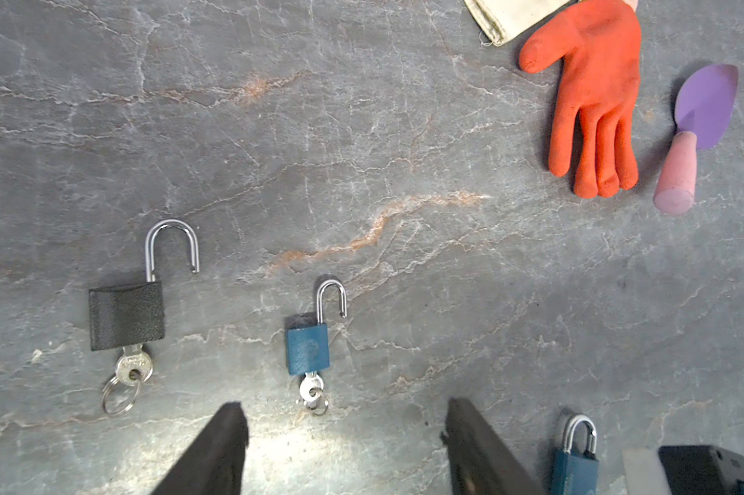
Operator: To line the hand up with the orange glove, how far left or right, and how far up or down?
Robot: right by 8.6 in; up by 3.5 in
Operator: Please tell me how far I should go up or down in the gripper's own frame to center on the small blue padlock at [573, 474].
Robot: down by 7.2 in
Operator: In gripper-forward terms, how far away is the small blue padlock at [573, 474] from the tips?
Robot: 3.6 in
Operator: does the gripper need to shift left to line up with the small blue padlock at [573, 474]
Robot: no
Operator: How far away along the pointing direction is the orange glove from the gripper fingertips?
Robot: 10.6 in
